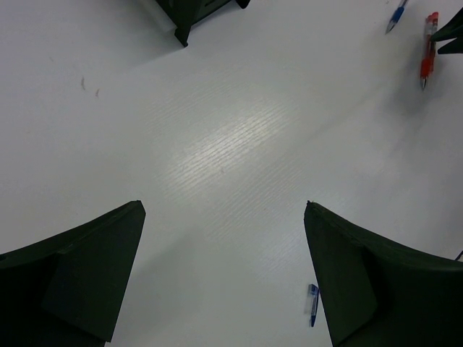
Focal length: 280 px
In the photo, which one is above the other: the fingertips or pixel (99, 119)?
In the photo, pixel (99, 119) is above the fingertips.

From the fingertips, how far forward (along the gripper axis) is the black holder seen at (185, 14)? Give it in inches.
Looks like 9.2 inches.

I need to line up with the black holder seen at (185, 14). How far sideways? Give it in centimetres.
Maybe 4.2 centimetres left.

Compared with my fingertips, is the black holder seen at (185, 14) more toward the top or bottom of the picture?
The black holder seen at (185, 14) is nearer the top of the picture than the fingertips.

